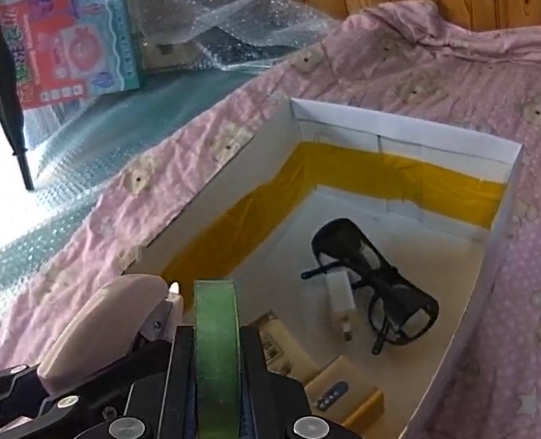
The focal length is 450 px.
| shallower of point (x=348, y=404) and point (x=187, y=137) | Point (x=348, y=404) |
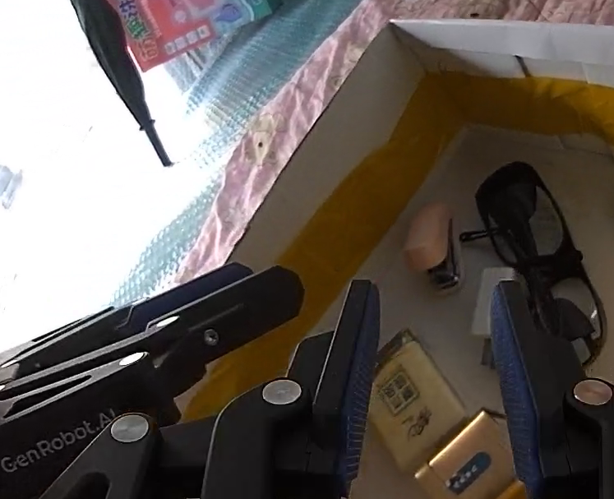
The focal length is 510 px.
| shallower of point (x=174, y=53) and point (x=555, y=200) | Point (x=555, y=200) |
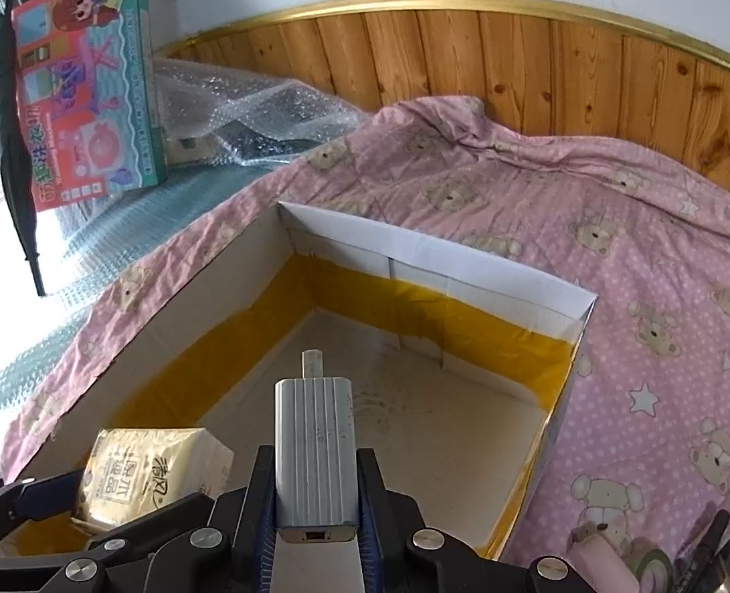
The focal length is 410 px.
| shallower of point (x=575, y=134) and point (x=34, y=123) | Point (x=575, y=134) |
